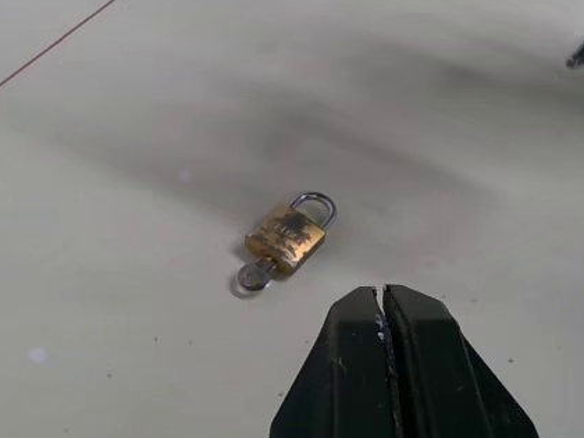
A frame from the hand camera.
1. what depth is the small silvery metal key at (253, 276) at
A: 19.6 centimeters B: 9.2 centimeters C: 28.5 centimeters D: 13.4 centimeters
A
2. What is the depth value of the spot at pixel (529, 296)?
A: 13.6 centimeters B: 20.3 centimeters C: 30.4 centimeters D: 45.5 centimeters
B
3. How far is the spot at pixel (289, 135) from me, looking through this camera?
A: 14.4 centimeters B: 24.7 centimeters
B
4. Can you estimate how far the small silvery metal key at (253, 276) is from the spot at pixel (358, 164)?
A: 7.6 centimeters B: 11.6 centimeters
A
5. how about the spot at pixel (352, 214), is it farther than 10 centimeters from the camera
A: Yes B: No
A
6. What's the camera depth reading for the spot at pixel (225, 171)?
A: 50.5 centimeters B: 22.9 centimeters C: 34.0 centimeters
B
7. Need depth of the spot at pixel (149, 145) from the camera.
A: 23.3 centimeters B: 16.3 centimeters C: 11.4 centimeters D: 8.0 centimeters
A
8. What's the distance from my viewpoint to the spot at pixel (358, 164)?
A: 16.6 centimeters B: 24.1 centimeters
B
